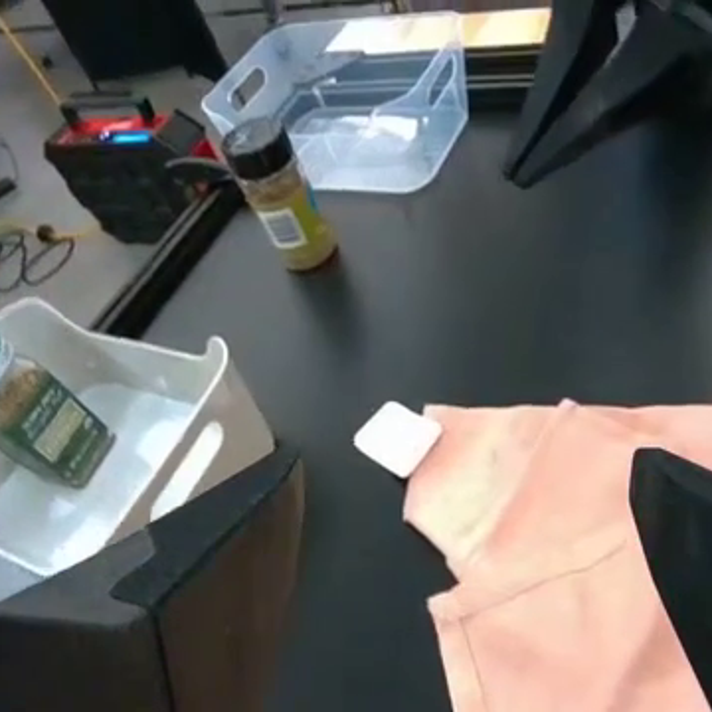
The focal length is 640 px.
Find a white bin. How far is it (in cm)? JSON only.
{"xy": [358, 80], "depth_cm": 62.3}
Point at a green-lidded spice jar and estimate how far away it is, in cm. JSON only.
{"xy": [16, 404], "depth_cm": 35.2}
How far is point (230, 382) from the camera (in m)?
0.330
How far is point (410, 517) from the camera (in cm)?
33.0
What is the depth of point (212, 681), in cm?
7.2
